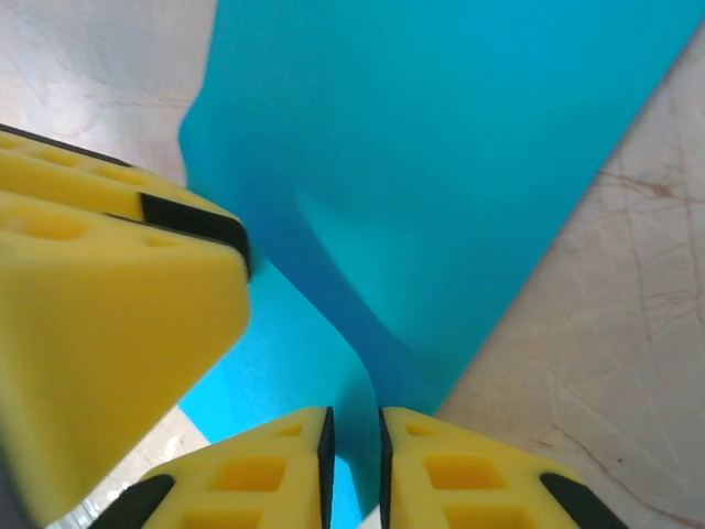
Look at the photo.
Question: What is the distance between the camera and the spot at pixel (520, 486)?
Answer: ~0.060 m.

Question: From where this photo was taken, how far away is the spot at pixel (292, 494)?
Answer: ~0.059 m.

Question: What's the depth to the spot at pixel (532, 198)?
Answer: ~0.072 m.

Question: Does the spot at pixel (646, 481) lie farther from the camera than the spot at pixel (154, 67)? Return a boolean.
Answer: False

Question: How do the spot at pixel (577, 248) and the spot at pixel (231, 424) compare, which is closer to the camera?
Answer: The spot at pixel (577, 248).

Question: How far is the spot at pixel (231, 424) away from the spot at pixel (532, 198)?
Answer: ~0.118 m.

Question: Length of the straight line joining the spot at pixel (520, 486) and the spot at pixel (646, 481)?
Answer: ~0.029 m.

